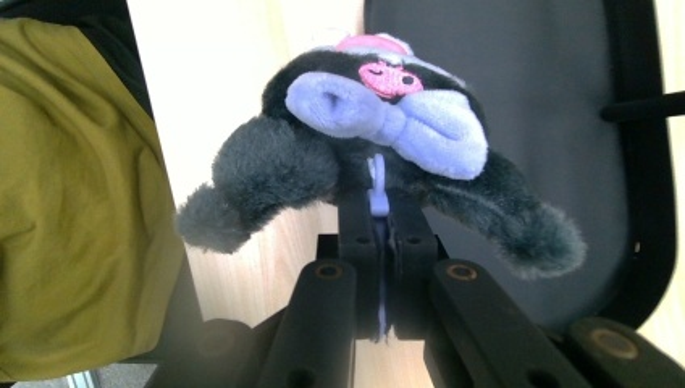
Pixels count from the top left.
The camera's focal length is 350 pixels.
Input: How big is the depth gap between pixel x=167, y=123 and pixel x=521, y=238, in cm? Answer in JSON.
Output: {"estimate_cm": 16.4}
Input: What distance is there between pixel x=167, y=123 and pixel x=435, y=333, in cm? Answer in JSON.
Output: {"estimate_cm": 24.8}
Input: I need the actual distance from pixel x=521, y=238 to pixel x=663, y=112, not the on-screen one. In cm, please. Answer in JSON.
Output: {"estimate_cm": 15.1}
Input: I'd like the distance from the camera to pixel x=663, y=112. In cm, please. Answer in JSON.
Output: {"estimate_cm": 17.6}
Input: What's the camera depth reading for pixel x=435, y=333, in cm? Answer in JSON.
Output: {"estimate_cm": 7.6}
